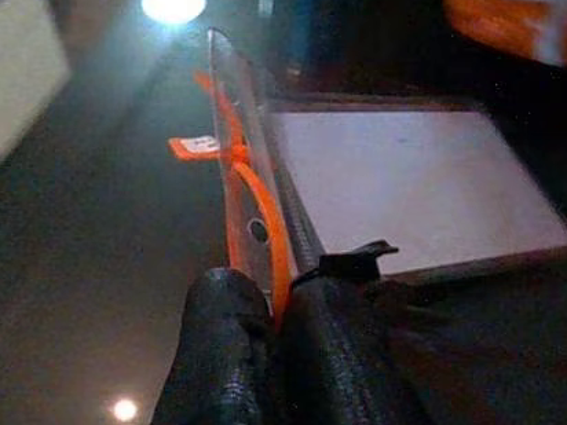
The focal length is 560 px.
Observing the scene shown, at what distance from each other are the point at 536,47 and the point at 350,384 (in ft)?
0.470

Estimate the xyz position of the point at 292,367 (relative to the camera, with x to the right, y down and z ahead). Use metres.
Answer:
(0.001, 0.020, 0.070)

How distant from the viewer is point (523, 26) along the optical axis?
17.1cm

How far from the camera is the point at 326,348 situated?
6.8 cm

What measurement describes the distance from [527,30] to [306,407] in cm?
14.6

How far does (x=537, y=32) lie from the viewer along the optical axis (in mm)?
170

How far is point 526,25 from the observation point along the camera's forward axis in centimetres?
17.0

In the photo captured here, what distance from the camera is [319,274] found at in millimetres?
96

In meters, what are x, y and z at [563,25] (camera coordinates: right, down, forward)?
(0.077, -0.052, 0.165)

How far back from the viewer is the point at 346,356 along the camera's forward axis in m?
0.067

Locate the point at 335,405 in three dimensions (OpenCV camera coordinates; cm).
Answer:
(0.6, 2.2, 6.2)

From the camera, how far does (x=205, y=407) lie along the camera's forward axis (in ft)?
0.196

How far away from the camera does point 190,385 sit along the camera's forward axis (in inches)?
2.50

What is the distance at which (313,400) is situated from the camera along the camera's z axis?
64mm
